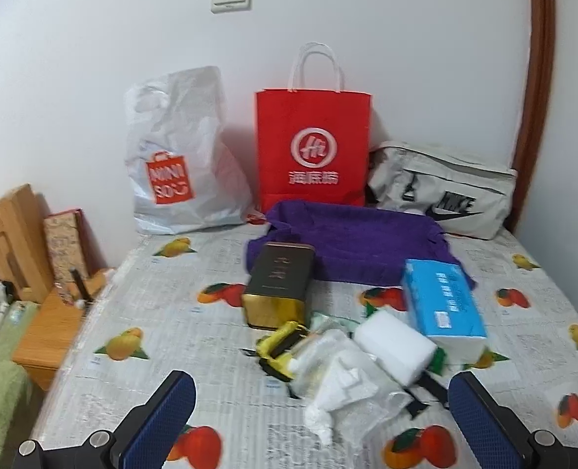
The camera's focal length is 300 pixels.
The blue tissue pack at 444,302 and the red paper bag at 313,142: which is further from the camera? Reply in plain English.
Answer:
The more distant is the red paper bag.
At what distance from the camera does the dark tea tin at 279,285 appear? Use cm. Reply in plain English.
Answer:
Close to 37.1cm.
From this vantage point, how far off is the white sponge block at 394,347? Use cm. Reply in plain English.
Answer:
That's 27.8cm.
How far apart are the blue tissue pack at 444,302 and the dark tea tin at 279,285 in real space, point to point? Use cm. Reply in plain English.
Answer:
21.2cm
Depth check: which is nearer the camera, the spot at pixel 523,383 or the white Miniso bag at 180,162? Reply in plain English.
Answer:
The spot at pixel 523,383 is in front.
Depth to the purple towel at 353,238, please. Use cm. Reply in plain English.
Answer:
Approximately 58.4cm.
